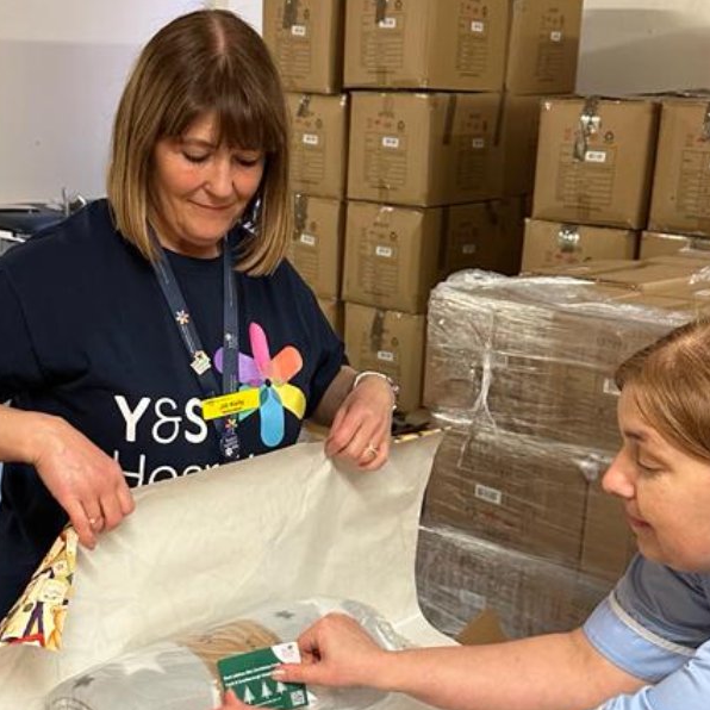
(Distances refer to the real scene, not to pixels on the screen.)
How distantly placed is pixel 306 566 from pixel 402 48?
2932mm

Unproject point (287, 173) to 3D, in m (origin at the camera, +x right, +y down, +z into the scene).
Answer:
(-0.09, -0.23, 1.51)

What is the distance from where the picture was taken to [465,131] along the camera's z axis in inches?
164

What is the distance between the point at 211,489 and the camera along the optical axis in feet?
4.16

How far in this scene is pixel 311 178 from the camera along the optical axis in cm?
433

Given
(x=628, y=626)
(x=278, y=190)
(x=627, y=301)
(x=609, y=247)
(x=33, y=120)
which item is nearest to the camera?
(x=628, y=626)

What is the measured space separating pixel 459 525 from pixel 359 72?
206 centimetres

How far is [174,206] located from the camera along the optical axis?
1.41m

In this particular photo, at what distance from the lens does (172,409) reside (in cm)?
139

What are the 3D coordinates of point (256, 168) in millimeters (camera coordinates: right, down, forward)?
(-117, -221, 1429)

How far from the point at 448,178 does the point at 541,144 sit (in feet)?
1.34

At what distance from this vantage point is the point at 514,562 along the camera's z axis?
8.35ft

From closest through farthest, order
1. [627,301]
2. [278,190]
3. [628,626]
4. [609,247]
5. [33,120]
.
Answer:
[628,626], [278,190], [627,301], [609,247], [33,120]

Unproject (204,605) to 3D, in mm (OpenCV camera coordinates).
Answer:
(-164, 272, 1283)

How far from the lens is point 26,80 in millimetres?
6970

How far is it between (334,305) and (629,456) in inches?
130

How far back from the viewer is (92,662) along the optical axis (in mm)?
1165

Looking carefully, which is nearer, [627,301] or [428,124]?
[627,301]

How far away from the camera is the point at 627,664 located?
48.0 inches

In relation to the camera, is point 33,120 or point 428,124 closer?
point 428,124

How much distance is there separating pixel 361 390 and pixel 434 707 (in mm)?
434

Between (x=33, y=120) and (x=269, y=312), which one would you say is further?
(x=33, y=120)

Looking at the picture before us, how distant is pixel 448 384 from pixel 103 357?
1317mm
